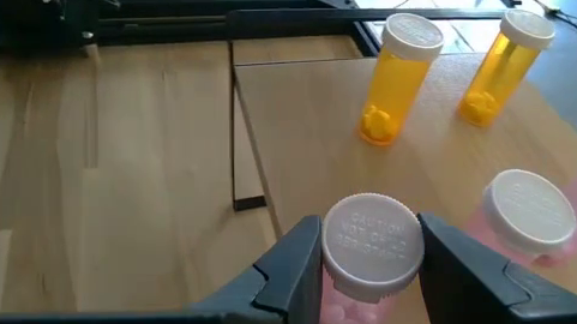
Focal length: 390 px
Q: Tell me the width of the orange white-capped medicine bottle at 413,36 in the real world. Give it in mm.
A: 22 millimetres
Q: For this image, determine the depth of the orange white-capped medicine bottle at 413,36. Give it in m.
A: 0.16 metres
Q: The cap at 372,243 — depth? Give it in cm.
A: 9 centimetres
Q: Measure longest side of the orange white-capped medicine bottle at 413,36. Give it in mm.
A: 65 millimetres
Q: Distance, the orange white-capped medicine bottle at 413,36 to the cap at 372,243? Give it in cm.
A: 10 centimetres
